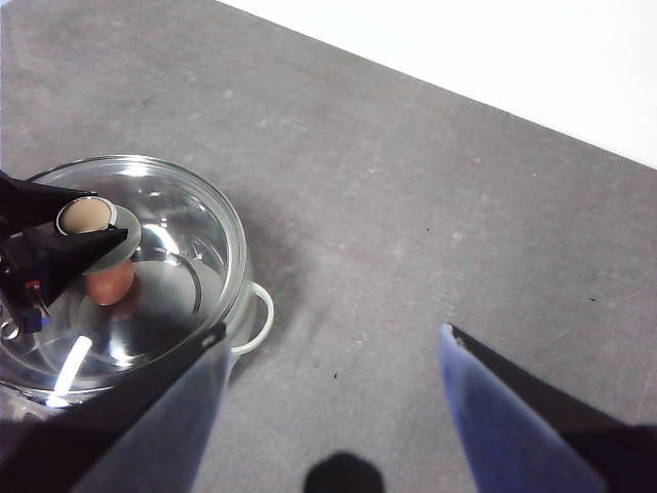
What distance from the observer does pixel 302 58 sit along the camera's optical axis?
77.9 cm

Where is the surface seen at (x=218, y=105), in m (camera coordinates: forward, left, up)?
(0.701, 0.179, 0.211)

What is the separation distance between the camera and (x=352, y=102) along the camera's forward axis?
2.413ft

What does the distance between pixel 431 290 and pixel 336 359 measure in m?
0.150

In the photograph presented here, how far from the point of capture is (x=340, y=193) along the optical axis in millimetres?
638

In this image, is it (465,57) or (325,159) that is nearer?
(325,159)

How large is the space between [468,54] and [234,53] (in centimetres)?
37.6

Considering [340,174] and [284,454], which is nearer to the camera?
[284,454]

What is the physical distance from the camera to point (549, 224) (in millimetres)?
645

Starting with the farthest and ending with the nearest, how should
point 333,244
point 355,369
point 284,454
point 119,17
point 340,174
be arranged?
point 119,17
point 340,174
point 333,244
point 355,369
point 284,454

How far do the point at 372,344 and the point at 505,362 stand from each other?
43.4 cm

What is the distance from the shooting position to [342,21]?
768 mm

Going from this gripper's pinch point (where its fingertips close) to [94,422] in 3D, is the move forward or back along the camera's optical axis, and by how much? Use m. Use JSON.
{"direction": "back", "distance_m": 0.058}

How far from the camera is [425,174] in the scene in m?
0.672

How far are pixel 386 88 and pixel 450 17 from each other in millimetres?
138

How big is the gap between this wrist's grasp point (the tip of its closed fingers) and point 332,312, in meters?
0.415

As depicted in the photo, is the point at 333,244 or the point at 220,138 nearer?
the point at 333,244

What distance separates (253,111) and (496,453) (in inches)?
26.46

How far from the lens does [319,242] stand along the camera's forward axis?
593mm

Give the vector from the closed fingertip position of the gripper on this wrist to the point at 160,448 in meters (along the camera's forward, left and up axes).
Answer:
(-0.046, 0.033, -0.012)

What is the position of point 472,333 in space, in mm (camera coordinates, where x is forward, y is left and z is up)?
(549, -161, -105)

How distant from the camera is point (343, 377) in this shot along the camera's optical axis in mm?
507

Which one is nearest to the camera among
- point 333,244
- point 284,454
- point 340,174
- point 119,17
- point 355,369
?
point 284,454

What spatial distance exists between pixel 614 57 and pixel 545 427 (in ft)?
2.339

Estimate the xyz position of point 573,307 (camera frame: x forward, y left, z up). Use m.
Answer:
(0.579, -0.294, -0.078)

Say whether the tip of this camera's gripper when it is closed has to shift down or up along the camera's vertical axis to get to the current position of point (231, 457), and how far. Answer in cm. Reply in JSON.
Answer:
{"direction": "down", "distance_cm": 18.2}

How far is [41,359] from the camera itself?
388 mm
